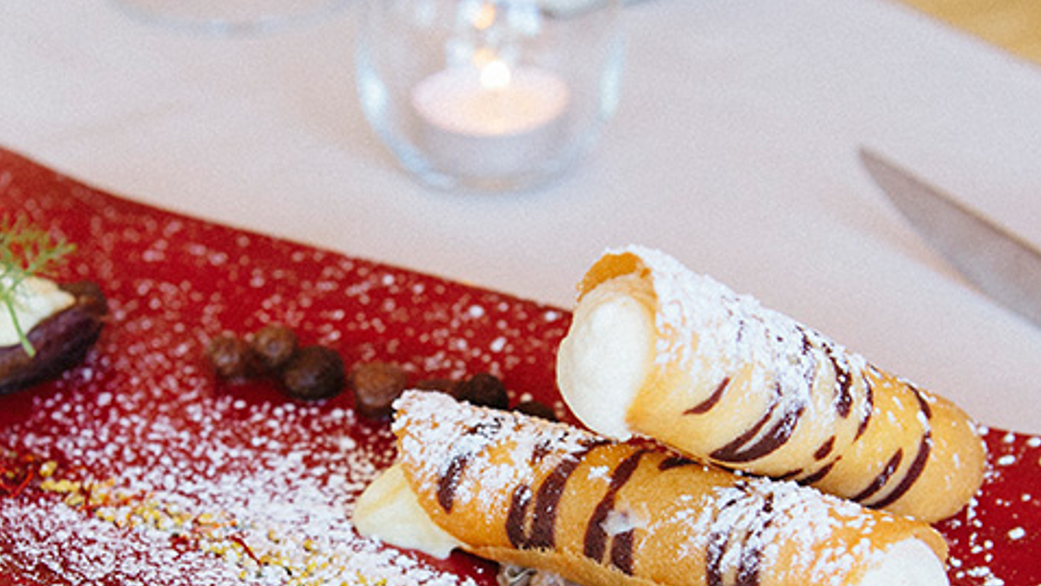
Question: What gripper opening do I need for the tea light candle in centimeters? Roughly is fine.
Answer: Close to 4 cm.

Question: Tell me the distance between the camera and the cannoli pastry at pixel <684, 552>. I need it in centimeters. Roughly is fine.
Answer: I'd estimate 42 cm.

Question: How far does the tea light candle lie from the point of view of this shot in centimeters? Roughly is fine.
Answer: That's 60 cm.

